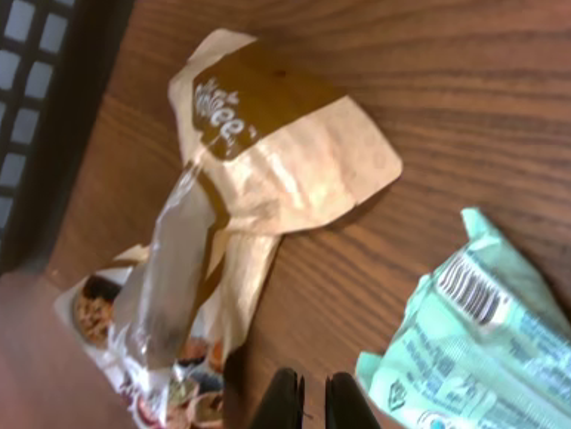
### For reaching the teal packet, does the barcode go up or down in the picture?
Down.

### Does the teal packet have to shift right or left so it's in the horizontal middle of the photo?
Left.

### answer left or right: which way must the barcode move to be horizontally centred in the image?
Left.

